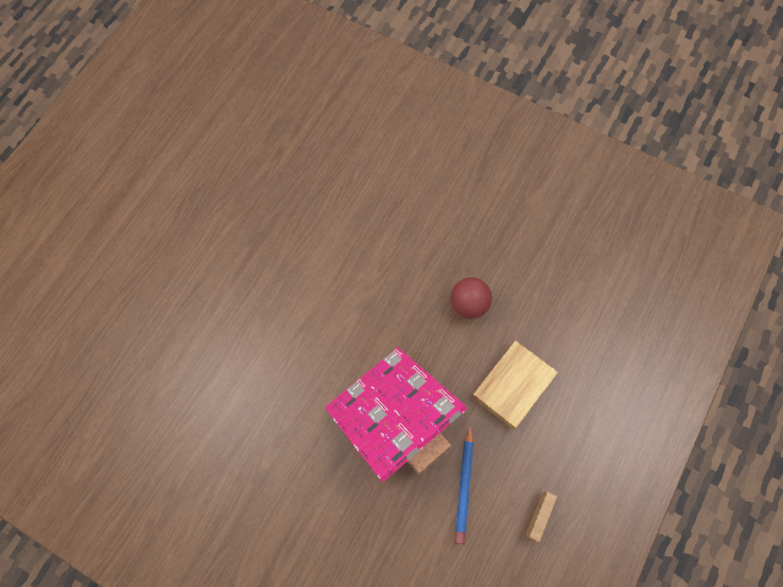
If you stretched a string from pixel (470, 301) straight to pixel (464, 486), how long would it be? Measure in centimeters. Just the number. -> 23.7
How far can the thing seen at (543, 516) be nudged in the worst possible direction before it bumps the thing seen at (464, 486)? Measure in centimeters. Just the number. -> 7.5
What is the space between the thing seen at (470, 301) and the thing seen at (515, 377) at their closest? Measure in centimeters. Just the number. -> 5.4
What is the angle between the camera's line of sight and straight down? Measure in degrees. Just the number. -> 18
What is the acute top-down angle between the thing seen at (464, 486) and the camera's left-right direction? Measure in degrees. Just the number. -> 83
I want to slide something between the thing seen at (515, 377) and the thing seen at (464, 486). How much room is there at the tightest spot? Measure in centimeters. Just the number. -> 3.4
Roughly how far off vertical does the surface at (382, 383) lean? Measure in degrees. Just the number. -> 49
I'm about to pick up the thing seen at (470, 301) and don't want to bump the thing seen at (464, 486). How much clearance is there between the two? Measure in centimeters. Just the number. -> 14.4
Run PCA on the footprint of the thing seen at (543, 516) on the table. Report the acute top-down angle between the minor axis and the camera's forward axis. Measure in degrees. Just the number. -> 64
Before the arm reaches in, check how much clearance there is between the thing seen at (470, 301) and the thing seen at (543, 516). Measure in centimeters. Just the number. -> 23.7
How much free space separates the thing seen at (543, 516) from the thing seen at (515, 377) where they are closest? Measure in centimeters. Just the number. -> 8.4
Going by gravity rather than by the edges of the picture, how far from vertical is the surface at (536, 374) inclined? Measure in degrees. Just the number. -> 90
